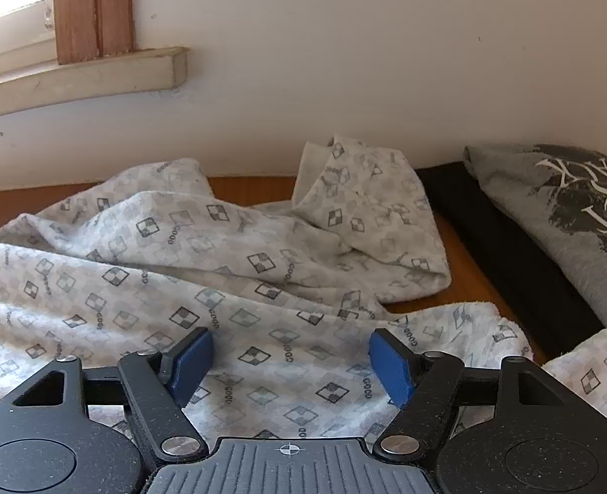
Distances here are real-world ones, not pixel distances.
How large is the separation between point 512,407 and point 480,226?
0.670ft

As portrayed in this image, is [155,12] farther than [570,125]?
No

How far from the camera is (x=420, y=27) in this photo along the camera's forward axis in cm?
24.7

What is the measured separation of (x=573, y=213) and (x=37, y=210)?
0.413m

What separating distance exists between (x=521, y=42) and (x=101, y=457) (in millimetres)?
375

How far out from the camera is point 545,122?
0.296 metres

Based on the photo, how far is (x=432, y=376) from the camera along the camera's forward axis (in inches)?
3.18

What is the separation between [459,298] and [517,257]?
52 millimetres

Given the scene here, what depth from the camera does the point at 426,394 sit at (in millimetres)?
73

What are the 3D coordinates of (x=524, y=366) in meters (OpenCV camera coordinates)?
(0.056, 0.030, 0.079)

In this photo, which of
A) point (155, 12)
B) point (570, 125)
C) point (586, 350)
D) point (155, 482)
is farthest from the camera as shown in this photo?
point (570, 125)

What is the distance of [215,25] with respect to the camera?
0.232 meters

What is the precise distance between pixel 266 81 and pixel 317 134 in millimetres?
59

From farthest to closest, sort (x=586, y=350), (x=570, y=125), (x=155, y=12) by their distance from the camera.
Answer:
(x=570, y=125)
(x=155, y=12)
(x=586, y=350)

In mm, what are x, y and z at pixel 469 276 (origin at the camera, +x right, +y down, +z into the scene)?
(105, 18, 220)

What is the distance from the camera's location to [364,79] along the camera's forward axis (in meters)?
0.268

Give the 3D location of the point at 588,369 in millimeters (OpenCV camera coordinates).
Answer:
(118, 49, 116)

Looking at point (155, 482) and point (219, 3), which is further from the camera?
point (219, 3)

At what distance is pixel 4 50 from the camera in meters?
0.257

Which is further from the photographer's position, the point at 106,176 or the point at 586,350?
the point at 106,176

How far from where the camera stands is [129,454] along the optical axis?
0.052m

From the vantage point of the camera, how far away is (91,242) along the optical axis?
5.93 inches

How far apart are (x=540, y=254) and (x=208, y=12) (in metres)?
0.279
